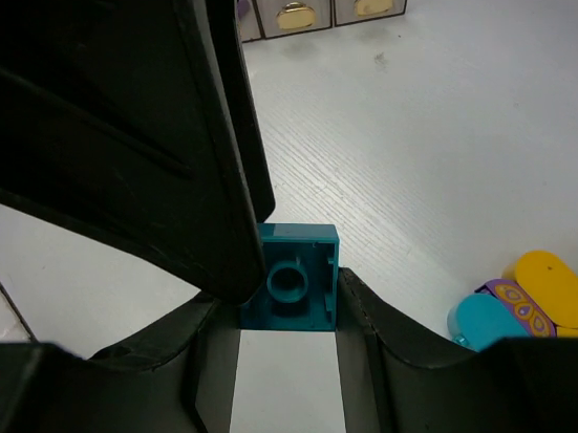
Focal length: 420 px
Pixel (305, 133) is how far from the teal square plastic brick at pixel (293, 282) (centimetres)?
~29.8 cm
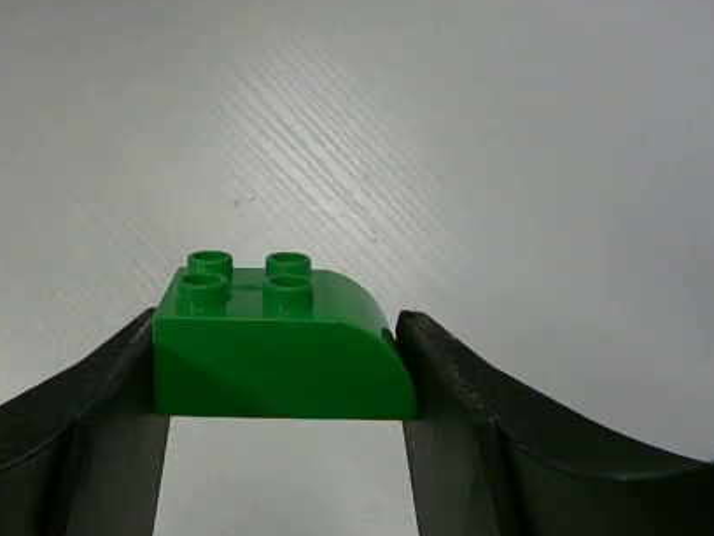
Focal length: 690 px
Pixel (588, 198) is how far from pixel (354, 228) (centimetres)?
~10.7 cm
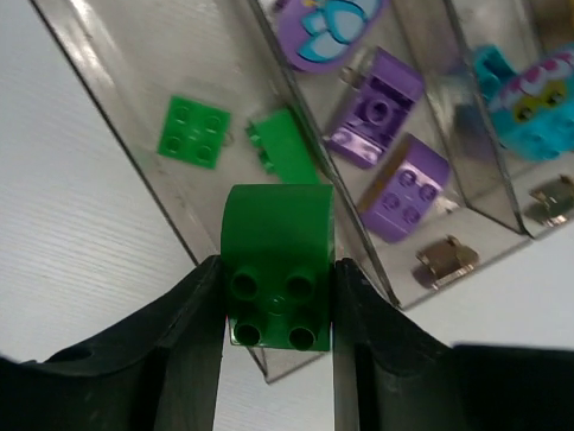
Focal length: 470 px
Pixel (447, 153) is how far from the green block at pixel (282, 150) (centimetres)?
~11.4 cm
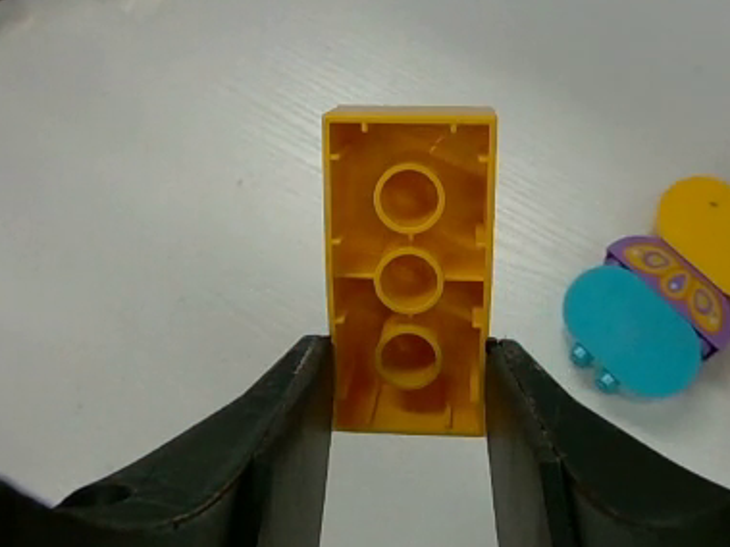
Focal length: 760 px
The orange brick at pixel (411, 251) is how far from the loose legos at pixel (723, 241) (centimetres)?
~22.6 cm
